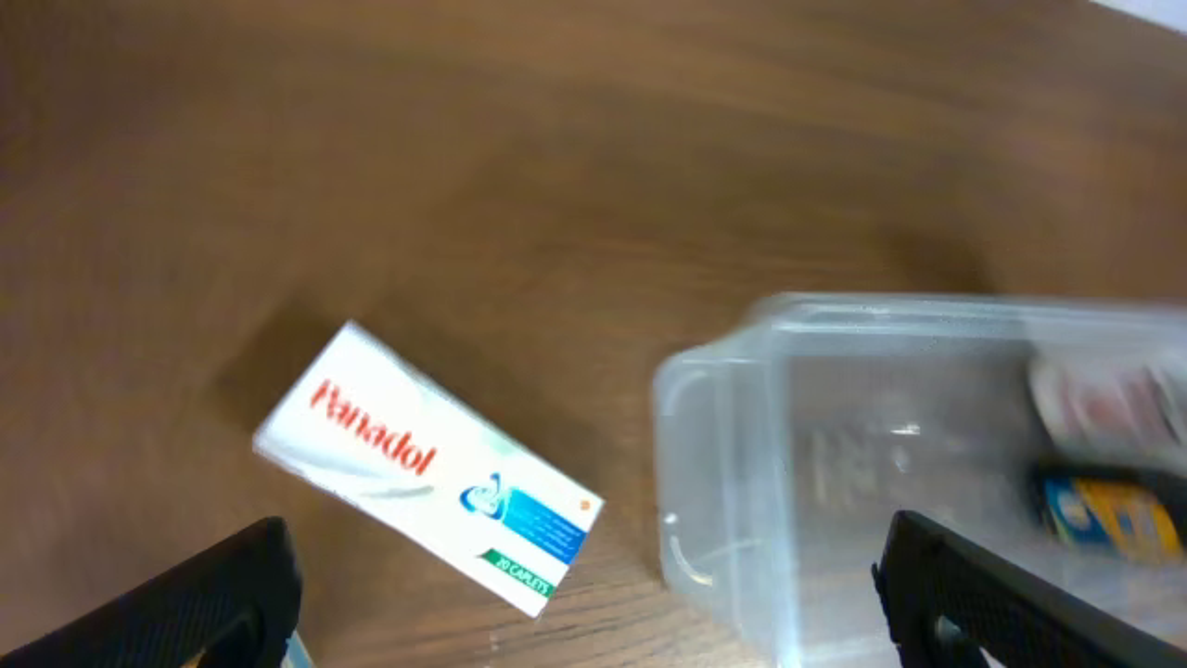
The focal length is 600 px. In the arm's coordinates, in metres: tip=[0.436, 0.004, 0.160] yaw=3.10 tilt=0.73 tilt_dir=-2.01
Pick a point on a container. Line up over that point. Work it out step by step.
Container: at (846, 416)
Spot straight below the gripper: (471, 496)
Gap right in the image ≈ 0.202 m
Gap up in the image ≈ 0.038 m
Image right, in the arm's axes = (cos(yaw), sin(yaw)) = (cos(3.10), sin(3.10)) = (-0.999, 0.042)
Image up, in the arm's axes = (-sin(yaw), cos(yaw)) = (-0.042, -0.999)
Move = gap right × image right + gap up × image up = 0.202 × (-0.999, 0.042) + 0.038 × (-0.042, -0.999) = (-0.203, -0.029) m
New position = tip + move = (0.436, 0.004) + (-0.203, -0.029) = (0.233, -0.025) m
Distance to move = √((-0.203)² + (-0.029)²) = 0.205 m
Already lined up (within 0.02 m)? 0.205 ≥ 0.02, so no
